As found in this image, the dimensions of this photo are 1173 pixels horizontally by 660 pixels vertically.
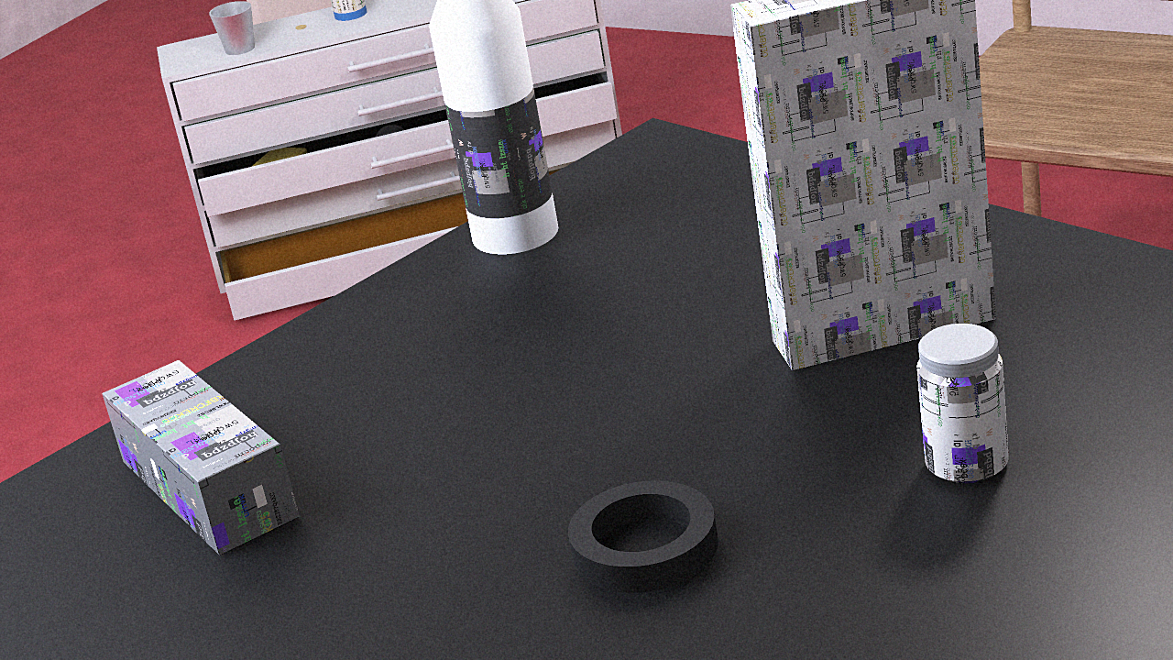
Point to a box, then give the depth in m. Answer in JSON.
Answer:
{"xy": [866, 170], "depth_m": 1.712}

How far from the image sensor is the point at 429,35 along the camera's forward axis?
3.804 meters

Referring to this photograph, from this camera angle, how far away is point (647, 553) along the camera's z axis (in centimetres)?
154.3

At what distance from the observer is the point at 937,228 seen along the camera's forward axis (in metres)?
1.752

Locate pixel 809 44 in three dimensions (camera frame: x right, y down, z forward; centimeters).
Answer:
(17.7, -22.7, 164.9)

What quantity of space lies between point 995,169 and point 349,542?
8.155 feet

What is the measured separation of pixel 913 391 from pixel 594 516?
1.016 feet

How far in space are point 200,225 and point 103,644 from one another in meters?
2.714

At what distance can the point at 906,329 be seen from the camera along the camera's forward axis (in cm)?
179.1

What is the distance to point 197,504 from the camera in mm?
1666

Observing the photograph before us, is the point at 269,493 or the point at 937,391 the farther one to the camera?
the point at 269,493

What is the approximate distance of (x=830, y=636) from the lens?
146.3cm

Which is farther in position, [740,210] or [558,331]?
[740,210]

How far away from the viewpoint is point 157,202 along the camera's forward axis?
437.2 centimetres

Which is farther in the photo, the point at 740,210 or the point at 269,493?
the point at 740,210

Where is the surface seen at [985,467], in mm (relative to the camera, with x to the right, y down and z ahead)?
(305, 105, 1587)

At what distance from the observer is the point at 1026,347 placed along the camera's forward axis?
1.759 metres

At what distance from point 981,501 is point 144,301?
8.732 ft
